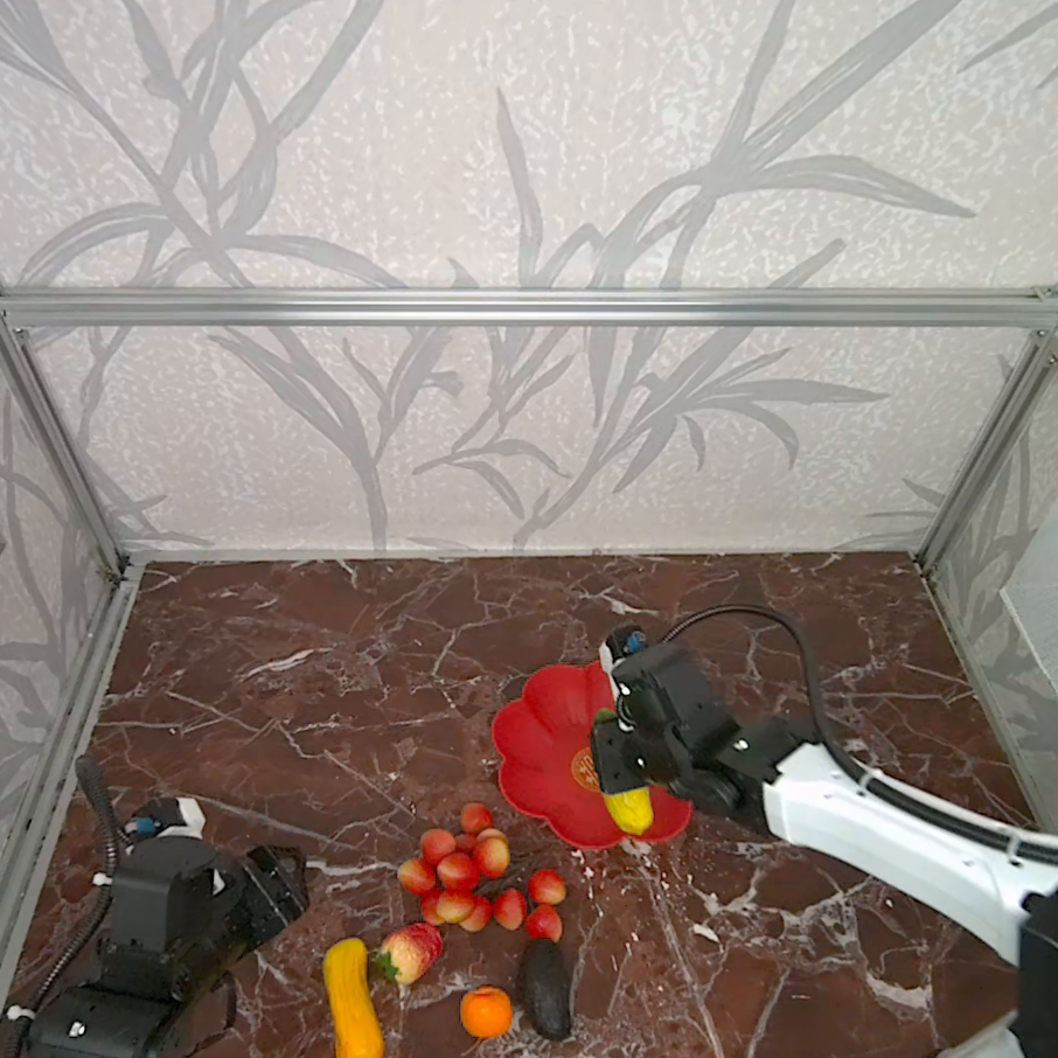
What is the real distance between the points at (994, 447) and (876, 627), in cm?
26.9
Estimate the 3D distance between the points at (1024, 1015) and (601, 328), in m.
0.80
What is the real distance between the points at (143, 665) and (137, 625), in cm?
7.3
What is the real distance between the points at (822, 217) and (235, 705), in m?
0.88
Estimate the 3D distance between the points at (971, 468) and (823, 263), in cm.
38.2
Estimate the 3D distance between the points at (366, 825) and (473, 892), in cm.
16.9
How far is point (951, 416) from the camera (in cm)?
111.2
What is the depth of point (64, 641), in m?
1.16
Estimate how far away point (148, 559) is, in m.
1.26
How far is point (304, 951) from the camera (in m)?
0.88
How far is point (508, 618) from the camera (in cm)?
117.0
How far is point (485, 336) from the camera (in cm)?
102.3
